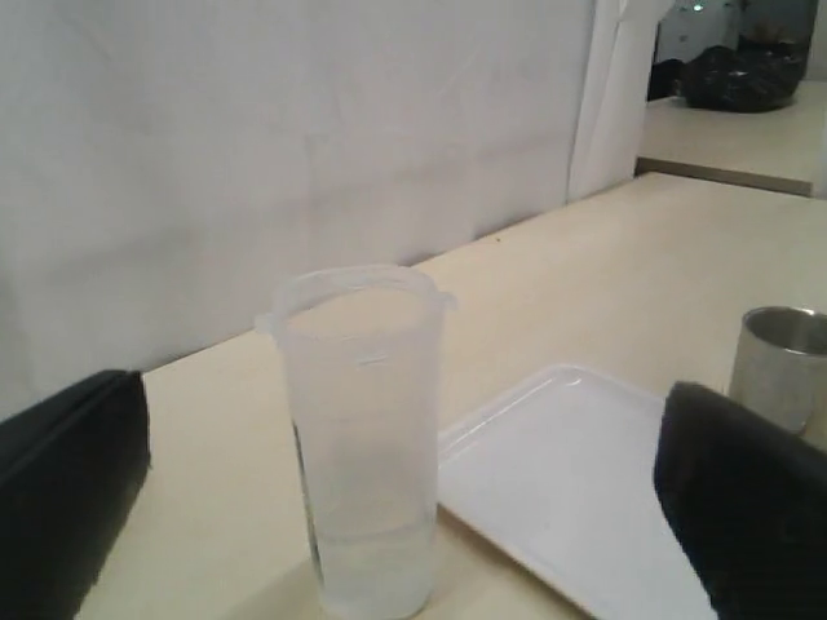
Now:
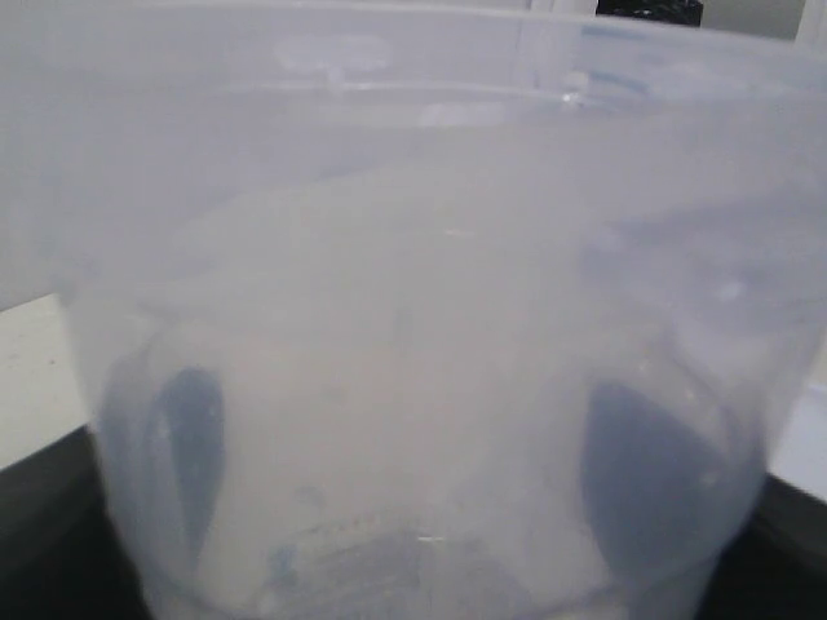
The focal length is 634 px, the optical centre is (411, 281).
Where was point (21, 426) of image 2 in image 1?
[230, 411]
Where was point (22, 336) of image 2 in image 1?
[228, 366]
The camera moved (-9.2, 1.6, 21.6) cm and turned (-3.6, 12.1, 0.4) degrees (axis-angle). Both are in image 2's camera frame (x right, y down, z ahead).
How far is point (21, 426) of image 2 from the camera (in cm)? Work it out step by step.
In image 1: (230, 411)
Lens distortion: small
Without the rotation = (230, 411) rotated by (3.6, -12.1, -0.4) degrees = (77, 381)
Shift in x = 77 − 21 = 56 px
Pixels from centre = 77 − 411 = -334 px
Depth = (focal length × move right − pixels from centre × move ahead) ÷ shift = (634 × (-9.2) − (-334) × 21.6) ÷ 56 = (-5832.8 − (-7214.4)) ÷ 56 = 1381.6 ÷ 56 = 24.7 cm
